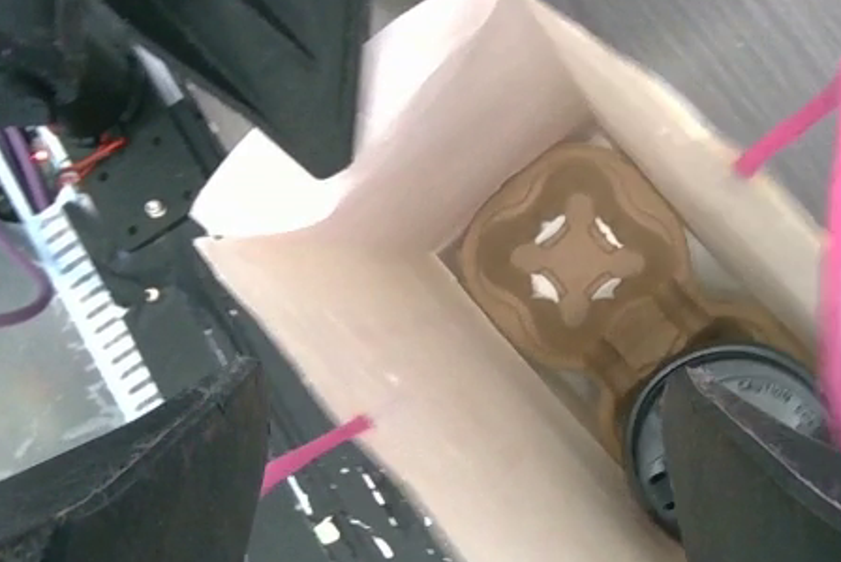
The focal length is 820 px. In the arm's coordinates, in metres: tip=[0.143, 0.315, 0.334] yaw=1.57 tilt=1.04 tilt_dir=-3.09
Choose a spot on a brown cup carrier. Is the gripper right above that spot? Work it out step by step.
Brown cup carrier: at (581, 284)
Going straight down, the gripper lands at: (530, 407)
Error right in the image ≈ 0.030 m
Error up in the image ≈ 0.068 m
Image right, in the arm's axes = (cos(yaw), sin(yaw)) = (cos(1.57), sin(1.57)) = (0.001, 1.000)
Image up, in the arm's axes = (-sin(yaw), cos(yaw)) = (-1.000, 0.001)
Move = error right × image right + error up × image up = 0.030 × (0.001, 1.000) + 0.068 × (-1.000, 0.001) = (-0.068, 0.030) m
New position = tip + move = (0.143, 0.315) + (-0.068, 0.030) = (0.075, 0.345) m
Length of the move = √((-0.068)² + 0.030²) = 0.074 m
Lined up (within 0.02 m)? 0.074 ≥ 0.02, so no
